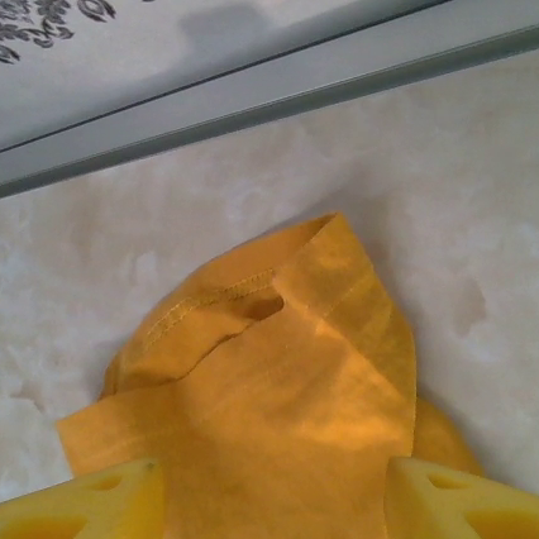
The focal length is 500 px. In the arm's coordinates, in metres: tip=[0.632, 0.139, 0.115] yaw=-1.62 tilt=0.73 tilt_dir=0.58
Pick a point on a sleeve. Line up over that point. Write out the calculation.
Sleeve: pixel (272, 365)
Where the gripper would land: (383, 428)
Offset right in the picture ≈ -0.044 m
Offset up in the picture ≈ 0.020 m
Picture right, in the arm's axes = (cos(yaw), sin(yaw)) = (cos(-1.62), sin(-1.62)) = (-0.049, -0.999)
Picture up, in the arm's axes = (-sin(yaw), cos(yaw)) = (0.999, -0.049)
Move = offset right × picture right + offset up × picture up = -0.044 × (-0.049, -0.999) + 0.020 × (0.999, -0.049) = (0.022, 0.043) m
Target = tip + move = (0.632, 0.139) + (0.022, 0.043) = (0.654, 0.182) m
Length of the move = √(0.022² + 0.043²) = 0.048 m
Lined up already (within 0.02 m)? 0.048 ≥ 0.02, so no
